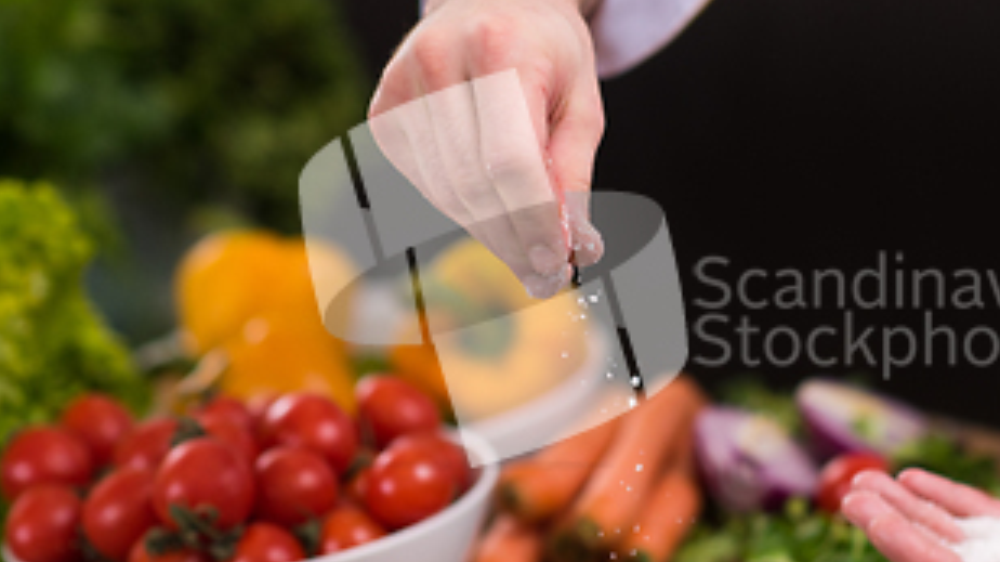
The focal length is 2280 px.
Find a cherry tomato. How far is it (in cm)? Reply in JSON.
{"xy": [202, 485], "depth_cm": 92.6}
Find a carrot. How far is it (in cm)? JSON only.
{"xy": [625, 479], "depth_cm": 106.2}
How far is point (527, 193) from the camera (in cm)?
75.3
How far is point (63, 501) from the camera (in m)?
0.957
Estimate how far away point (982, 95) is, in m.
1.422
